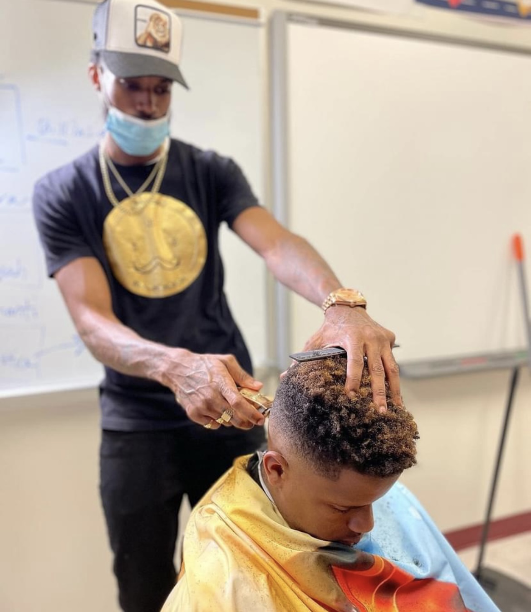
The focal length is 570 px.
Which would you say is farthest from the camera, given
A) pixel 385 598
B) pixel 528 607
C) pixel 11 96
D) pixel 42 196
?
pixel 528 607

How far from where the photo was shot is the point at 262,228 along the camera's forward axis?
129cm

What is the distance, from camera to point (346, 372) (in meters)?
0.78

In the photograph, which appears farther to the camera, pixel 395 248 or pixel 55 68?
pixel 395 248

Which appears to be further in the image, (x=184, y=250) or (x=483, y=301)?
(x=483, y=301)

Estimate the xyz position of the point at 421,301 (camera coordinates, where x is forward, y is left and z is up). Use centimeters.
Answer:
(208, -57, 1)

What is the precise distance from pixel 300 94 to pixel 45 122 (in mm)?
772

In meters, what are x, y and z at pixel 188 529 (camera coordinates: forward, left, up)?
(0.87, 0.12, -0.34)

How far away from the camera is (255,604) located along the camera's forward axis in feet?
2.45

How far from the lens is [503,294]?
2.23m

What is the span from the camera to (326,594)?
31.3 inches

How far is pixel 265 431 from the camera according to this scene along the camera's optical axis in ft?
4.06

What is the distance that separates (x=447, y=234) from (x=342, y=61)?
72cm

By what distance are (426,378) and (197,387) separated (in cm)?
143

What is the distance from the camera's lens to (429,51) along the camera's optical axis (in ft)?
6.45

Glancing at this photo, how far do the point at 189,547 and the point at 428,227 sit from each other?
1.55 m

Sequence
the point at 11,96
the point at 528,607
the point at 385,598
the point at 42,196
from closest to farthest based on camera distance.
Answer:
the point at 385,598
the point at 42,196
the point at 11,96
the point at 528,607

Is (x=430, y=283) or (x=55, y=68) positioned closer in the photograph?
(x=55, y=68)

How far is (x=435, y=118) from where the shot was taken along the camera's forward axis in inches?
79.1

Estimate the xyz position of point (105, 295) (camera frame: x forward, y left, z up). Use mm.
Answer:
(1184, 334, 23)

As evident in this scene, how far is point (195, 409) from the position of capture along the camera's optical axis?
0.87 metres

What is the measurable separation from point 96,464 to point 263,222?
38.6 inches

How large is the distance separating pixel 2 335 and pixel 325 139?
116 centimetres
